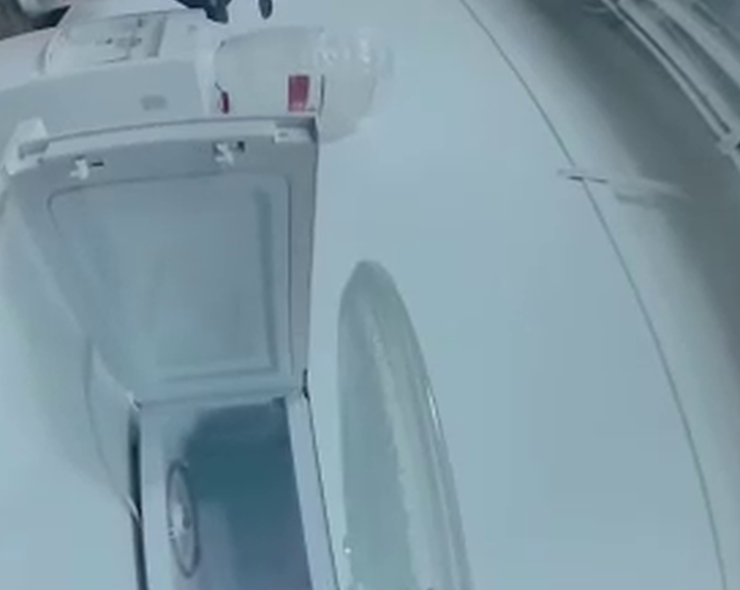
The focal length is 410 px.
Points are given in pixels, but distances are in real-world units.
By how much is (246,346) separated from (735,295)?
6.541 ft

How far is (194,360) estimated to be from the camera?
483 mm

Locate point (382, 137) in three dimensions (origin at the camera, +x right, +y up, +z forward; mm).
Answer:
(41, 553, 1464)

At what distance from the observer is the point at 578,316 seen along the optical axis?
1.192m

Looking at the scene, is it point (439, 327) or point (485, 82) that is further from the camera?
point (485, 82)

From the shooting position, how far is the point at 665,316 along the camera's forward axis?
4.226 feet

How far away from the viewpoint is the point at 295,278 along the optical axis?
424 mm

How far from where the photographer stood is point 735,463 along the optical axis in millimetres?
1022

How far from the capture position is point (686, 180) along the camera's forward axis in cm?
183.1

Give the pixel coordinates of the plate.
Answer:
(393, 512)

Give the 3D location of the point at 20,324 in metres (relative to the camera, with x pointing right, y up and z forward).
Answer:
(-0.293, -0.008, 0.292)

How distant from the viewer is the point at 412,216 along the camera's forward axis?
1.276 meters

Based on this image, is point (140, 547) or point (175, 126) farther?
point (140, 547)

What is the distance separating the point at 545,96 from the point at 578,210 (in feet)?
2.587

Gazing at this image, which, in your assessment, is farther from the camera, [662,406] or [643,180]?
[643,180]

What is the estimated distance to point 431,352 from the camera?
1.031 meters

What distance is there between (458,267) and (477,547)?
2.503ft

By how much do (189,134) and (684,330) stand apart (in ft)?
5.252
